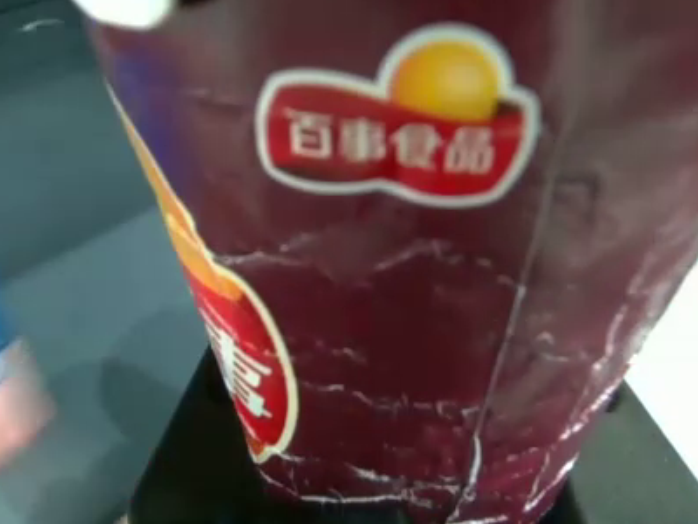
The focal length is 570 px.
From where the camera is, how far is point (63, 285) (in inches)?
11.66

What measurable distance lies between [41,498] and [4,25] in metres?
0.282

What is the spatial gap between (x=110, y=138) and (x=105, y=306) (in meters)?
0.136

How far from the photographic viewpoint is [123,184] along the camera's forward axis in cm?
35.2

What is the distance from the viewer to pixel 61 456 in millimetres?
241

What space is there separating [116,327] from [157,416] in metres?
0.055

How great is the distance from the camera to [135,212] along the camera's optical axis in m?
0.339

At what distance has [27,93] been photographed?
38.0 cm

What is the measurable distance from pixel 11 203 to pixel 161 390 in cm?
15.0

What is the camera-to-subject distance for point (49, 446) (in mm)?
243

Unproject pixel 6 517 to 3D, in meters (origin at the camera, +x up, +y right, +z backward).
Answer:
(-0.101, -0.135, -0.222)

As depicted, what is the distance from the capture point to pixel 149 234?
331mm

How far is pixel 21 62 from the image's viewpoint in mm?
368

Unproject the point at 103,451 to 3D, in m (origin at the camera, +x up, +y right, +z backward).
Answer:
(-0.083, -0.107, -0.247)

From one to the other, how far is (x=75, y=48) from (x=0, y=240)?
0.162m

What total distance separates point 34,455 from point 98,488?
3.2 centimetres

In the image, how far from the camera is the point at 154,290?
12.10 inches

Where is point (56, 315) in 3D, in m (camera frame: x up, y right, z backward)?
(-0.027, -0.147, -0.284)
